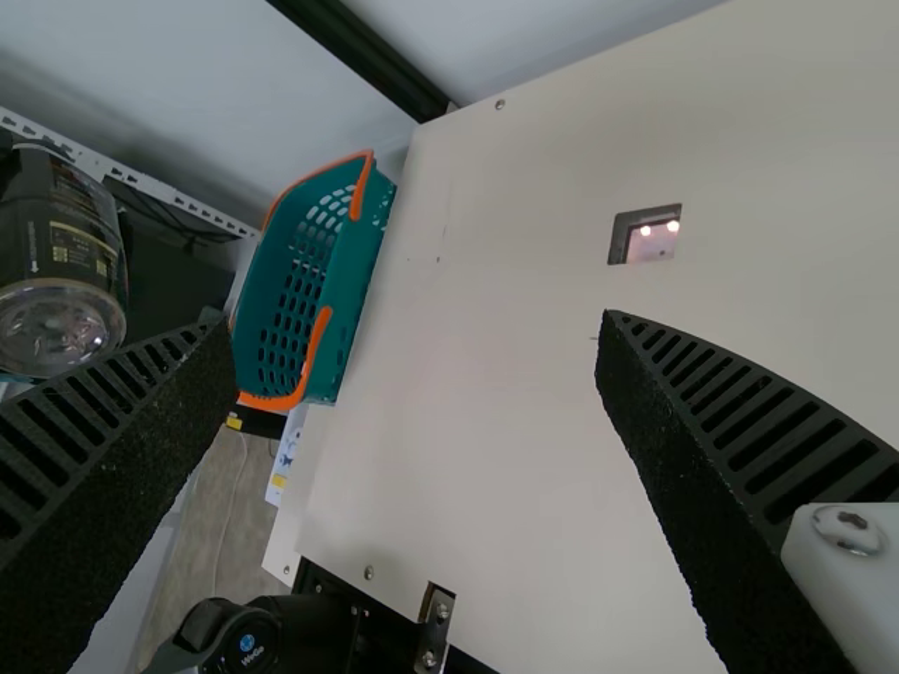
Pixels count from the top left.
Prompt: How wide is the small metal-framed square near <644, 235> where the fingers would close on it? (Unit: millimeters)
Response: 59 millimeters, roughly.

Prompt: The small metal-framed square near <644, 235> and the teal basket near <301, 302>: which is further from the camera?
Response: The teal basket sits farther back.

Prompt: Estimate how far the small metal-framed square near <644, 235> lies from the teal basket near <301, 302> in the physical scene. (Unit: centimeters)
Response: About 62.5 centimeters apart.

